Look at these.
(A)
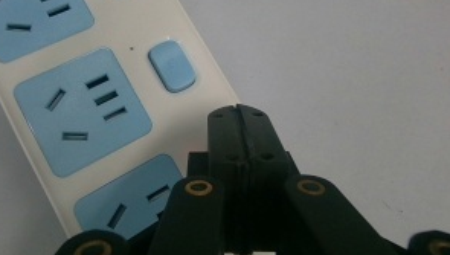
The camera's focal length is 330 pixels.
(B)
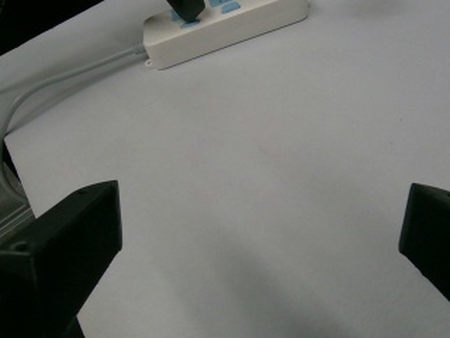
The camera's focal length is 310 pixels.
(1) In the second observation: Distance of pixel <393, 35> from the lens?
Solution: Estimated at 9.5 inches.
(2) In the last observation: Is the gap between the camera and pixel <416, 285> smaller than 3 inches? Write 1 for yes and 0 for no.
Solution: 0
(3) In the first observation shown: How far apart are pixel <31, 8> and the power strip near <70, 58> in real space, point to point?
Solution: The distance is about 0.9 inches.
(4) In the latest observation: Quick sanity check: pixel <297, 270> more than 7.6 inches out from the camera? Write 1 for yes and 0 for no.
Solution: 0
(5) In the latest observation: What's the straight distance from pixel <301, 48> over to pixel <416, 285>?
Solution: approx 8.2 inches
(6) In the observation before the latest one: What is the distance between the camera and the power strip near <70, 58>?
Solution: Maybe 4.2 inches.
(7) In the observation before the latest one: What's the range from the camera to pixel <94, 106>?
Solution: It's 4.2 inches away.
